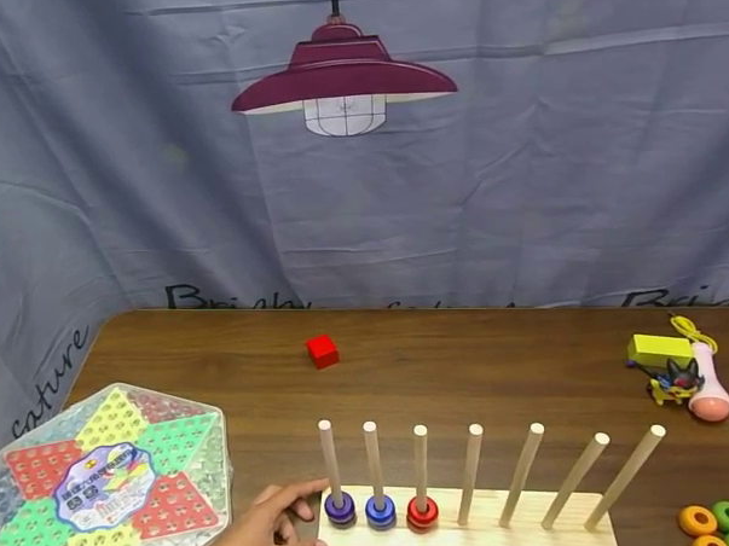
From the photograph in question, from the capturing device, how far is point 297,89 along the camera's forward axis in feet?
1.71

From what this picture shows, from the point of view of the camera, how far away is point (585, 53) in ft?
1.70

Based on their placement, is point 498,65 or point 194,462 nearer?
point 498,65

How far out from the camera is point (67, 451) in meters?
0.62

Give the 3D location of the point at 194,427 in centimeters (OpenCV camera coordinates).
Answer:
(-19.6, 19.6, 63.4)

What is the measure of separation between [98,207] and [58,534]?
39.1 cm

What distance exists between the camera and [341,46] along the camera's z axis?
501 mm

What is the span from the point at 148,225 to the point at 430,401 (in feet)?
1.35

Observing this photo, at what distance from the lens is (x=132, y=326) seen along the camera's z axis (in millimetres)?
757

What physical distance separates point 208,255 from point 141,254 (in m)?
0.09

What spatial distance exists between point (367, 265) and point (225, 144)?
0.785 ft

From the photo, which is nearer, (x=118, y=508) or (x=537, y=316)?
(x=118, y=508)

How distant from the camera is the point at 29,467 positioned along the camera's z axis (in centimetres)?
61.0

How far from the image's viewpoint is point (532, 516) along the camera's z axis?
54.8cm

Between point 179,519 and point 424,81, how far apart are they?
530mm

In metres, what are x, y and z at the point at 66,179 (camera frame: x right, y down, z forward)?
(-0.328, -0.114, 0.614)

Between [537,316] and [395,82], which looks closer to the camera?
[395,82]

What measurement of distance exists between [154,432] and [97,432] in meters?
0.07

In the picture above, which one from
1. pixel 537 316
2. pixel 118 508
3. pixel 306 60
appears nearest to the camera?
pixel 306 60

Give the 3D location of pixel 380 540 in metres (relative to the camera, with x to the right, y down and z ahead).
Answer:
(0.016, 0.286, 0.535)

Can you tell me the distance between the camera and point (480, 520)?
54.3 cm

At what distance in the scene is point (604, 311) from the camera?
76.0 cm

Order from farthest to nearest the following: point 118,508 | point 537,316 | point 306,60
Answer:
point 537,316 → point 118,508 → point 306,60
